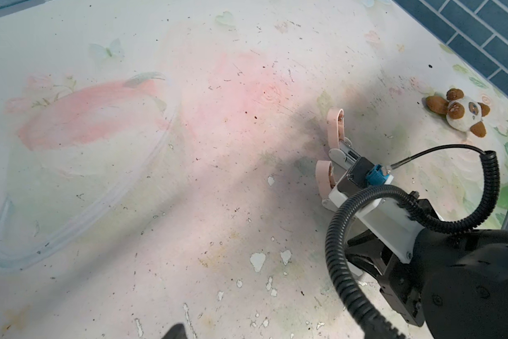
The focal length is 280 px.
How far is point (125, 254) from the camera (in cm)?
29.8
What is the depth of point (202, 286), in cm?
30.4
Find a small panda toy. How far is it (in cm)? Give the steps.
Location: (463, 111)
Edge pixels: (450, 125), (467, 97)
Span in pixels = √((467 - 450)² + (125 - 97)²) = 33 px
Actual span ≈ 5.7 cm
Depth = focal length · actual span / span in pixels = 280 · 5.7 / 33 = 48.4 cm
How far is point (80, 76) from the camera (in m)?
0.37
